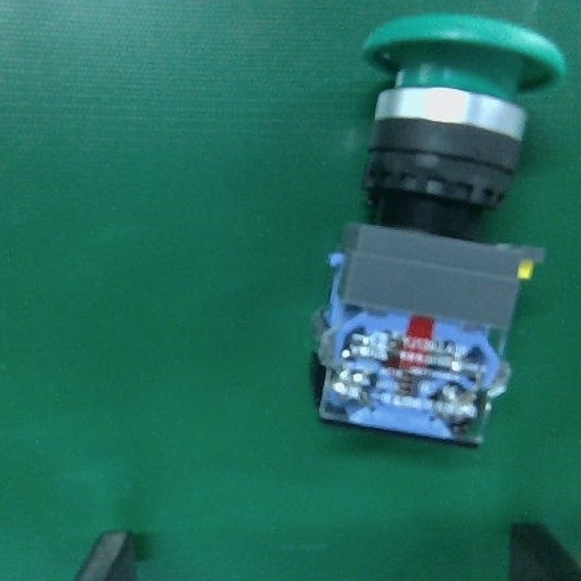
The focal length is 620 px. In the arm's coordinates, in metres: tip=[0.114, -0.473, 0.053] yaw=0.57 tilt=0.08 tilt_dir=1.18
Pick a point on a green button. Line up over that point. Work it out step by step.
Green button: at (430, 334)
Spot straight below the gripper: (318, 541)
Gap right in the image ≈ 0.017 m
Gap up in the image ≈ 0.057 m
Image right, in the arm's axes = (cos(yaw), sin(yaw)) = (cos(0.57), sin(0.57)) = (0.842, 0.540)
Image up, in the arm's axes = (-sin(yaw), cos(yaw)) = (-0.540, 0.842)
Move = gap right · image right + gap up · image up = 0.017 · (0.842, 0.540) + 0.057 · (-0.540, 0.842) = (-0.016, 0.057) m
Target = tip + move = (0.114, -0.473) + (-0.016, 0.057) = (0.098, -0.416) m
Length of the move = √((-0.016)² + 0.057²) = 0.059 m
Lined up to begin with (within 0.02 m)? 0.059 ≥ 0.02, so no
